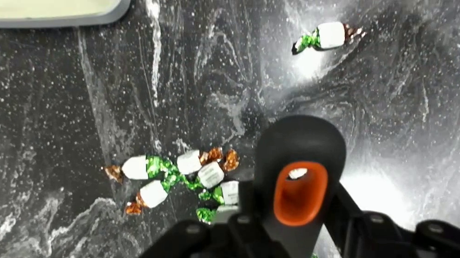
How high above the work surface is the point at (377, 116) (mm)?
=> 0 mm
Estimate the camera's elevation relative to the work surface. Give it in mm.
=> 322 mm
